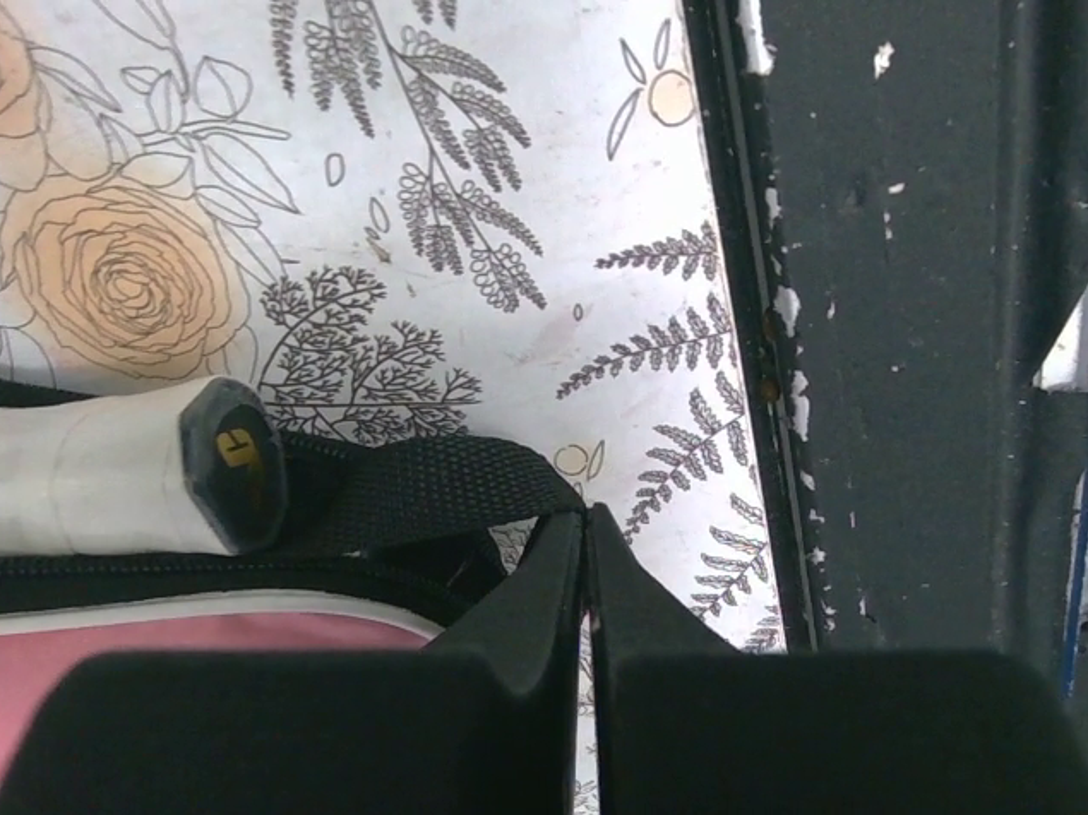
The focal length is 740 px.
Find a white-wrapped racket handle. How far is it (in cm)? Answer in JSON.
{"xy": [143, 471], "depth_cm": 11.5}
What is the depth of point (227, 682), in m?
0.033
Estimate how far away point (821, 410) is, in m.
0.151
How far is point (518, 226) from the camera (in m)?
0.131
